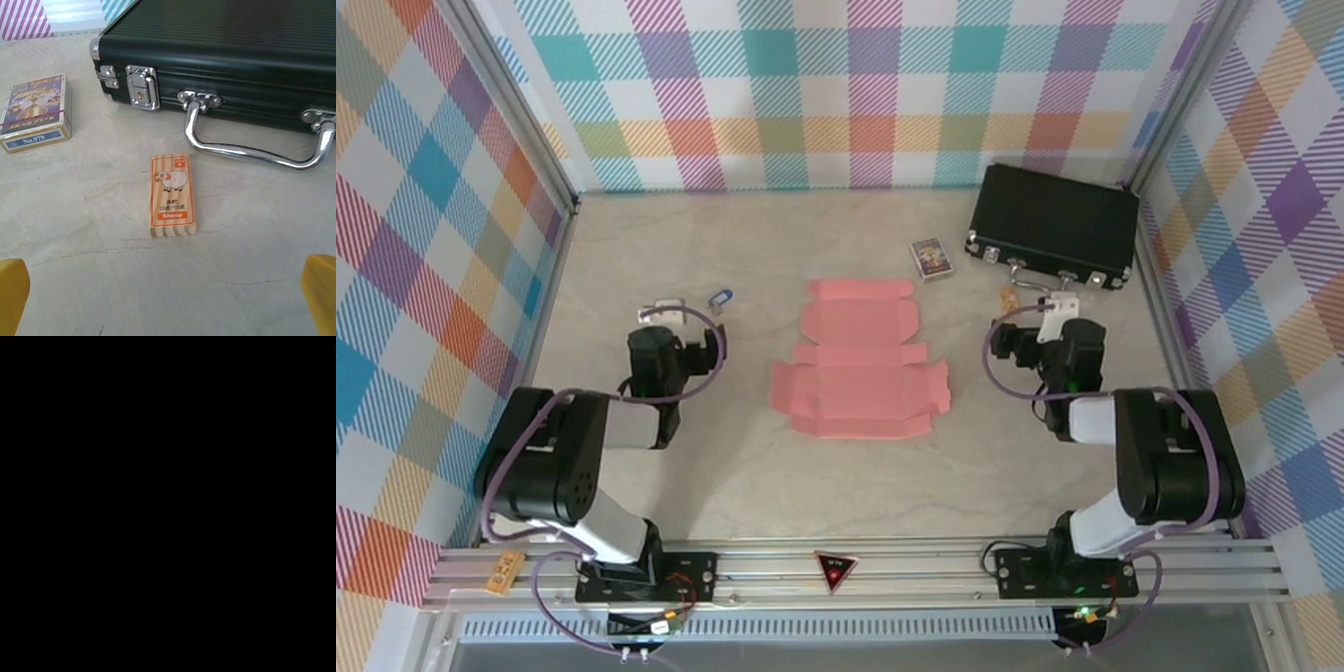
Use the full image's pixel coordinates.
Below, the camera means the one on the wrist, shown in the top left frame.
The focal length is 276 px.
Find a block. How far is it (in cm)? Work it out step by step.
Location: (172, 196)
Opposite edges: (149, 196), (193, 193)
Apparent size = sqrt((193 - 149)^2 + (196 - 193)^2) = 44 px
Physical size ≈ 2.9 cm
Distance = focal length * physical size / apparent size = 276 * 2.9 / 44 = 18.2 cm
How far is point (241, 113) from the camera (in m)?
0.22
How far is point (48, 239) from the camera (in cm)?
18.8
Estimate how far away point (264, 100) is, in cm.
20.4
